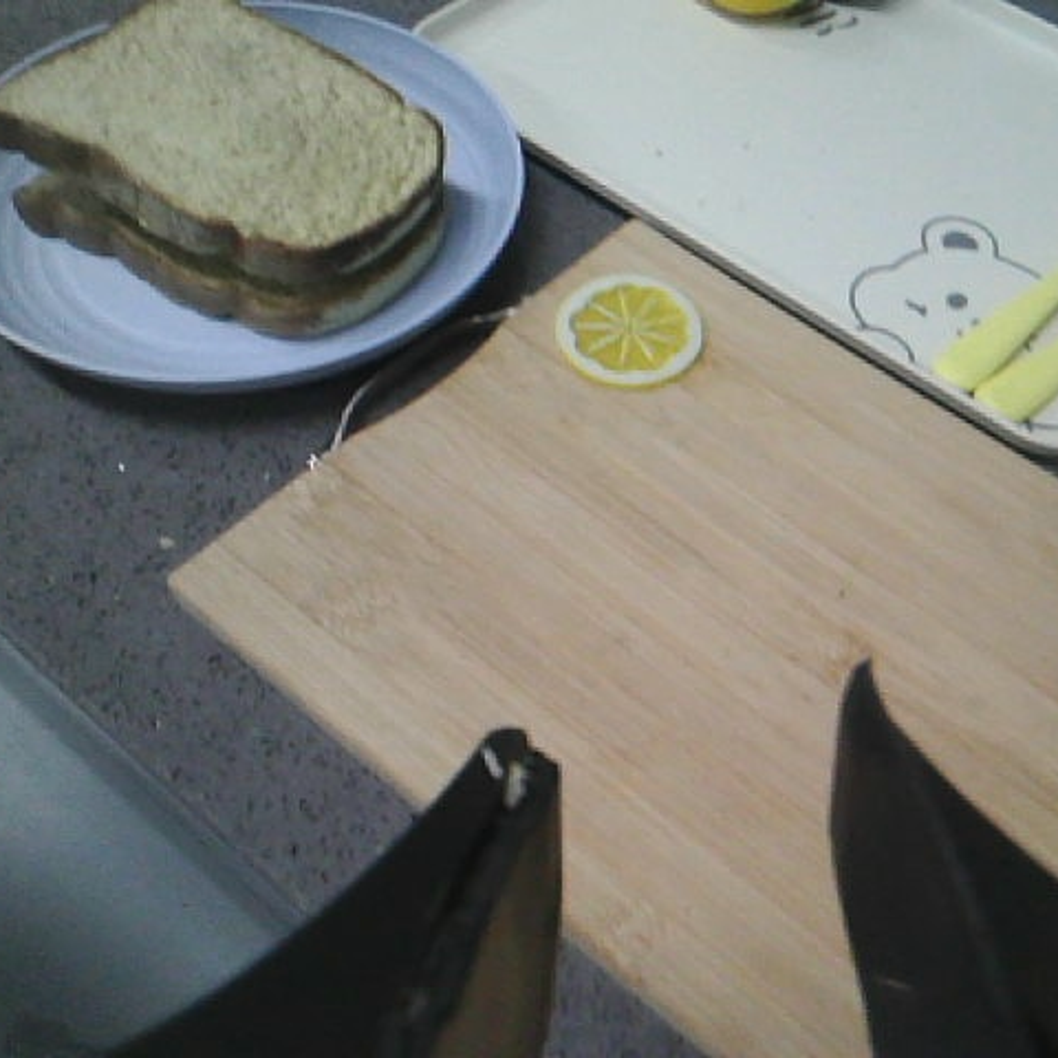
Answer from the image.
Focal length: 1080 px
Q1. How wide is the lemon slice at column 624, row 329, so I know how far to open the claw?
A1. Roughly 5.7 cm.

